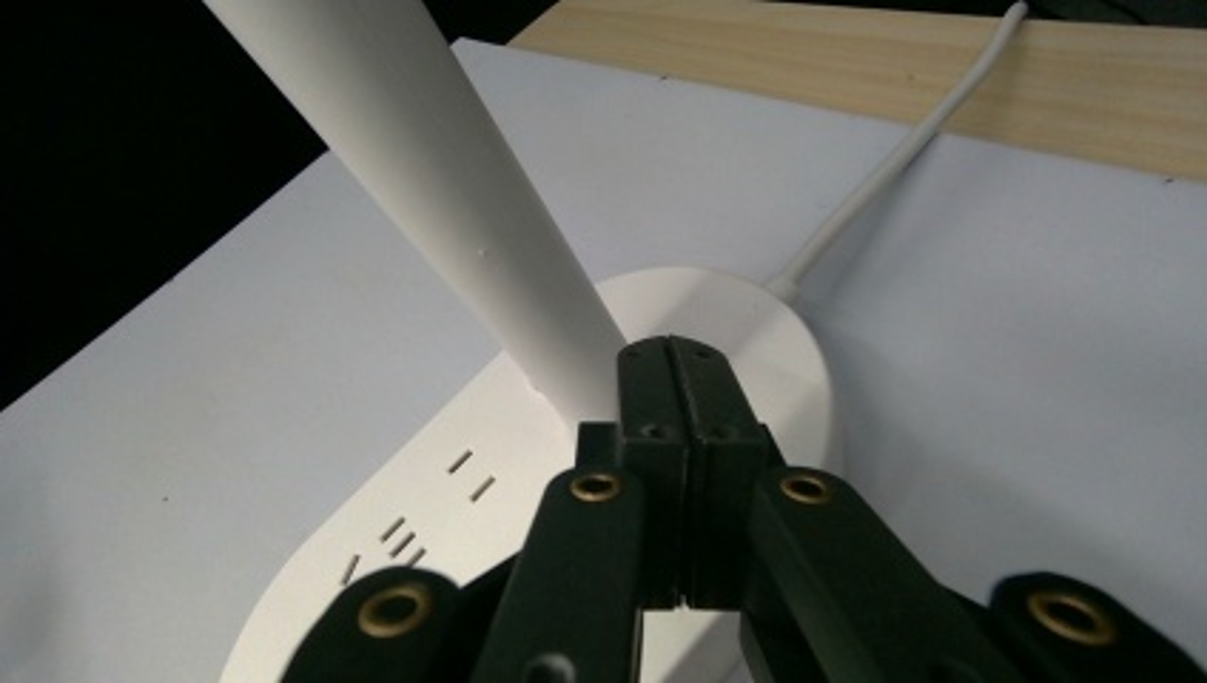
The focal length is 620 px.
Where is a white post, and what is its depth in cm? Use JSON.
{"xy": [354, 55], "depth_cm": 7.7}
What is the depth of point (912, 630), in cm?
4.9
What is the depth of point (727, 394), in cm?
8.5
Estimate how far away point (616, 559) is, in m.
0.057
